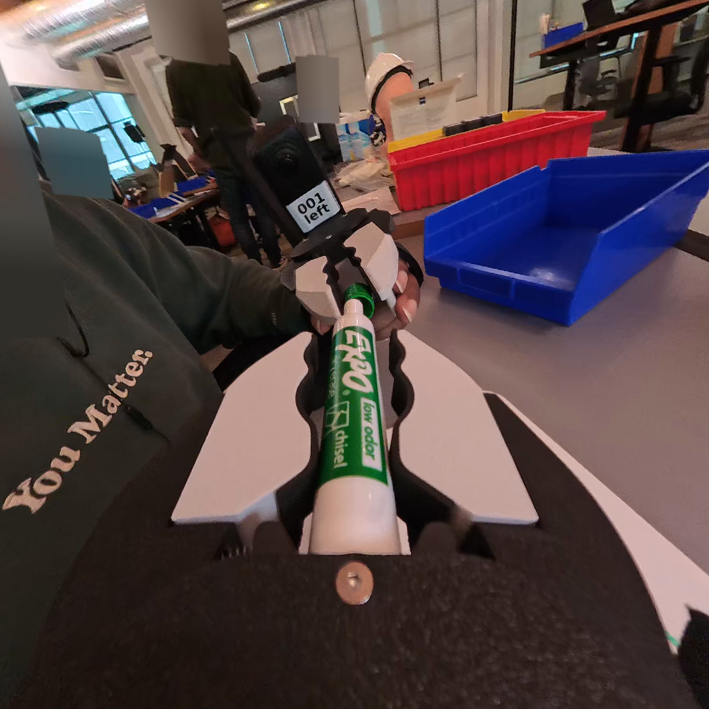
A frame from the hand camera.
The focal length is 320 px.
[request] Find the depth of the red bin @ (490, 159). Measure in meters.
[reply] 0.678 meters from the camera.
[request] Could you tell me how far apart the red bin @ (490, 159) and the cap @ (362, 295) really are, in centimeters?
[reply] About 68.7 centimeters.
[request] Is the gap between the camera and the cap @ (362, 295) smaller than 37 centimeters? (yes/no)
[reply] Yes.
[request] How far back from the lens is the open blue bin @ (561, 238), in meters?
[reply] It's about 0.517 meters away.
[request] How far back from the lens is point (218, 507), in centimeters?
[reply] Its depth is about 6.4 centimeters.
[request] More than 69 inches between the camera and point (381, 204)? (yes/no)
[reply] No.
